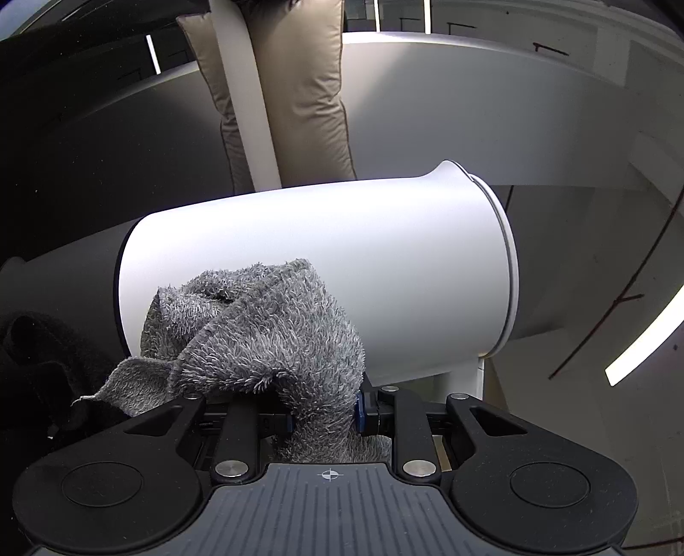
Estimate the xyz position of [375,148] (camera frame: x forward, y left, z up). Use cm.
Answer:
(176.2, -27.2, 92.3)

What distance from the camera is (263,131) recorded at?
1057 mm

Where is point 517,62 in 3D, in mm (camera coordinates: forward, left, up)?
(1315, -1186, 1507)

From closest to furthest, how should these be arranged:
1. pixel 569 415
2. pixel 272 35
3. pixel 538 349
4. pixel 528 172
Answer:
pixel 272 35 < pixel 528 172 < pixel 569 415 < pixel 538 349

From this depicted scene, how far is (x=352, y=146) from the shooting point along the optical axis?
1.736m

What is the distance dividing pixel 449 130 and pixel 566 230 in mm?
2453

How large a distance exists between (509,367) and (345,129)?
11.316 feet

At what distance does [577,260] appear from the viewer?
3038 millimetres

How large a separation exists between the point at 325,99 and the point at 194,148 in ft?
2.811

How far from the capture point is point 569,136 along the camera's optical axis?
67.25 inches

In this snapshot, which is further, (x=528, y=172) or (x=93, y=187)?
(x=528, y=172)

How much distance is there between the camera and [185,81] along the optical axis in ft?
4.146

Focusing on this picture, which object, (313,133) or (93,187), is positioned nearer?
(313,133)

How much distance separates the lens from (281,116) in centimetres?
120.3

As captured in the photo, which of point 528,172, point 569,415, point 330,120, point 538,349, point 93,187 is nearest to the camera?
point 330,120

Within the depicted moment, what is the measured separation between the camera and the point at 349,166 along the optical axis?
1542 millimetres

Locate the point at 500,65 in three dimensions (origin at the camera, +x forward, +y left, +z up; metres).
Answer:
(1.342, -1.048, 1.453)

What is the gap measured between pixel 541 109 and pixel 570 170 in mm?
712

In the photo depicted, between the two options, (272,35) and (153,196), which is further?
(153,196)

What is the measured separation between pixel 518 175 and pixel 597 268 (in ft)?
6.617

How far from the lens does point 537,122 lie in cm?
164.3

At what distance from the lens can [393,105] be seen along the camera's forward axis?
155.6 cm

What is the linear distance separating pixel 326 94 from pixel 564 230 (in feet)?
11.079
